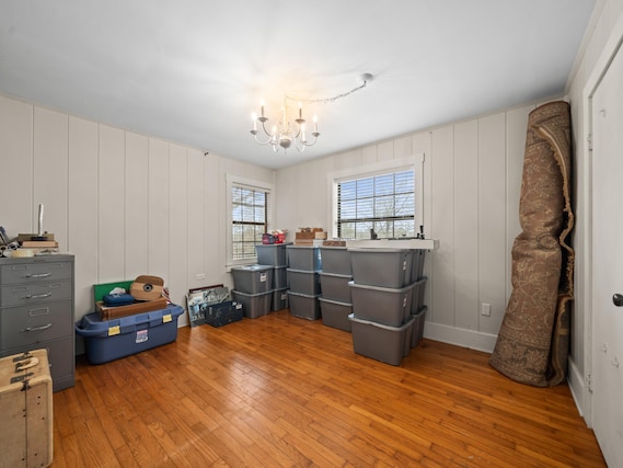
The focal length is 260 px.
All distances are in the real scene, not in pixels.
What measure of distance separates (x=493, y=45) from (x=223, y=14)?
5.98ft

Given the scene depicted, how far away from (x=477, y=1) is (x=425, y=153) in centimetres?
186

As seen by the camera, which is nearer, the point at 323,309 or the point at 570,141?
the point at 570,141

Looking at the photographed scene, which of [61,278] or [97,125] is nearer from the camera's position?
[61,278]

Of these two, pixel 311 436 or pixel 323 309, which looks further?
pixel 323 309

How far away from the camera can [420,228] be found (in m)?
3.20

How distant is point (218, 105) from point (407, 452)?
10.6 ft

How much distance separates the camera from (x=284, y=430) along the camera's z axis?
66.0 inches

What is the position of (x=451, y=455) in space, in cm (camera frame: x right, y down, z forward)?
(81, 127, 142)

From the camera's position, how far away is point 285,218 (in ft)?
16.2

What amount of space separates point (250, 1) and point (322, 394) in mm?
2702

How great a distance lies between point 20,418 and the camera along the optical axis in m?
1.46

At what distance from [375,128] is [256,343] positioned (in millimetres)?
3003

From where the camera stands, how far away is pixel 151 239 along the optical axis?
3515 millimetres

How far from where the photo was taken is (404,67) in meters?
2.02

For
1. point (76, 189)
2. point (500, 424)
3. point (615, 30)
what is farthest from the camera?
point (76, 189)

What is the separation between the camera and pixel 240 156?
4.31 m

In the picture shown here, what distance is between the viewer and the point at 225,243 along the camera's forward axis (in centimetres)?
434

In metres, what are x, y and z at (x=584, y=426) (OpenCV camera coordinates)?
(1.78, 1.26, 1.58)

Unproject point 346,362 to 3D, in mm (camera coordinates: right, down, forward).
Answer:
(365, 1296, 2566)

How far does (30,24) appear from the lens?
169 cm

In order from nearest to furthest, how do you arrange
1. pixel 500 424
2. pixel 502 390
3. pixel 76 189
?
pixel 500 424, pixel 502 390, pixel 76 189

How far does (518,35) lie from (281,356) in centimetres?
330
